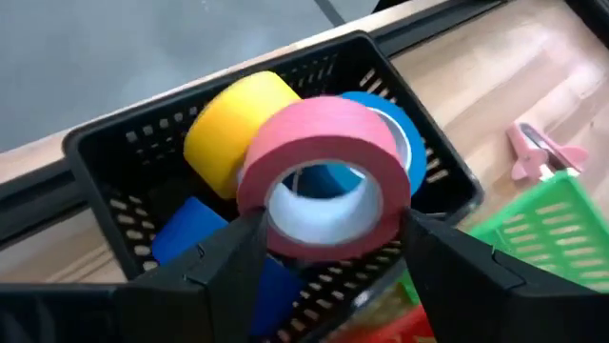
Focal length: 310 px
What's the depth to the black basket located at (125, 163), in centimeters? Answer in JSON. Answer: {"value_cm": 13.5}
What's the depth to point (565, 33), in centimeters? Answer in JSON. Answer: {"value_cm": 33.3}
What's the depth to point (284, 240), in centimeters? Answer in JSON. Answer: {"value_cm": 11.5}
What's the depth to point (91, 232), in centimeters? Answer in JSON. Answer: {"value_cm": 15.0}
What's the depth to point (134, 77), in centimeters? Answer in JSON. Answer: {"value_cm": 101.6}
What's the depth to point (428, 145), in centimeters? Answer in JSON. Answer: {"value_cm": 16.8}
